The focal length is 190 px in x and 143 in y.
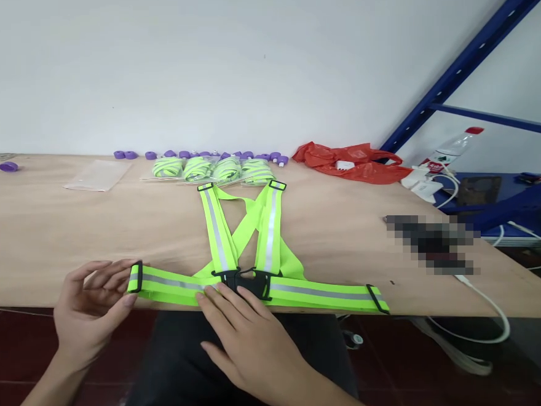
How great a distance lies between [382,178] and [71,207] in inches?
34.85

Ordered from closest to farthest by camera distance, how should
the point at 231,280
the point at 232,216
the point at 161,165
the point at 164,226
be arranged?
1. the point at 231,280
2. the point at 164,226
3. the point at 232,216
4. the point at 161,165

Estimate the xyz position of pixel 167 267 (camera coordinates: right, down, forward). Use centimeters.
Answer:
(-17.6, 15.0, 30.2)

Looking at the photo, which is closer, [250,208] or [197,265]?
[197,265]

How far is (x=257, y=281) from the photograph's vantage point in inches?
12.42

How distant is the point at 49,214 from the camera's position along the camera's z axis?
1.029 feet

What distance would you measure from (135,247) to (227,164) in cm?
38.8

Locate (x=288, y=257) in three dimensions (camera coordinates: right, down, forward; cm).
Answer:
(2.7, 12.6, 36.1)

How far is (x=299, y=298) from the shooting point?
0.317 m

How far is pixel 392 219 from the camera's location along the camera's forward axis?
54.0 cm

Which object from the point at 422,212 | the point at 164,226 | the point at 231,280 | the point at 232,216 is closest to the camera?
the point at 231,280

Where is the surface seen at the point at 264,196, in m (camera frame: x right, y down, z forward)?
(-0.018, -0.024, 0.500)

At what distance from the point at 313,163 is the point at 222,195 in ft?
1.227

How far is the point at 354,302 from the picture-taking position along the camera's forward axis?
335mm

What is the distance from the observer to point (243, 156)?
0.650 metres

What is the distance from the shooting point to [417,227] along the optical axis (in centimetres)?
52.3

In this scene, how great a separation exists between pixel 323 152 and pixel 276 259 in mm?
532

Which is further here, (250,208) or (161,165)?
(161,165)

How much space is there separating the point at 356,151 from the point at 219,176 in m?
0.526

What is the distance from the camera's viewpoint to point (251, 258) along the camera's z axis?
14.45 inches

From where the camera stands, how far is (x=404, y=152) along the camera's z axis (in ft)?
3.021

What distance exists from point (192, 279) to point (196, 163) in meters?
0.425

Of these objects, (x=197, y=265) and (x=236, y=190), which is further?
(x=236, y=190)
